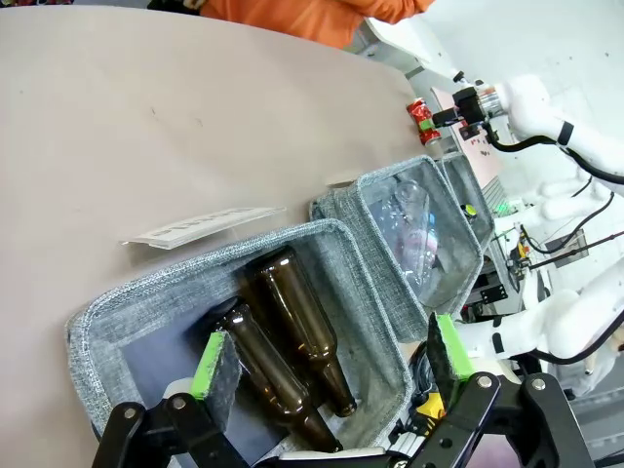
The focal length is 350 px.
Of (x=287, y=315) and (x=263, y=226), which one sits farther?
(x=263, y=226)

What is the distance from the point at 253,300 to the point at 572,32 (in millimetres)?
2869

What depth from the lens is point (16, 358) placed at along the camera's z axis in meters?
0.18

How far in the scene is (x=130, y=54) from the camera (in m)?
0.32

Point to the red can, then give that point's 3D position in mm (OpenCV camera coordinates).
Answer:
(421, 116), at (291, -327, 873)

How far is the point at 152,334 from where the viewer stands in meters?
0.26

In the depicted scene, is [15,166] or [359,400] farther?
[359,400]

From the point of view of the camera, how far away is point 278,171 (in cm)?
44.3

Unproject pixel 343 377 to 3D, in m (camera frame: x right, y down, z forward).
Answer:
(0.034, 0.149, 0.362)

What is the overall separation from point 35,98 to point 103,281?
0.597 ft

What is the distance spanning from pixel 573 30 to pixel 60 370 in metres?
3.05

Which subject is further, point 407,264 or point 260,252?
point 407,264

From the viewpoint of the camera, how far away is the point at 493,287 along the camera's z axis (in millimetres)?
1779

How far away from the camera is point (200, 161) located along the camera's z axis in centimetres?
35.7

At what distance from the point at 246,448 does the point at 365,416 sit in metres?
0.15

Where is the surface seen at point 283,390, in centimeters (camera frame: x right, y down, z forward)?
(-2.5, 13.2, 29.1)

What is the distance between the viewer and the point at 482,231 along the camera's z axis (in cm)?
86.9

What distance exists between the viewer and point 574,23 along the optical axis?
1.70 m
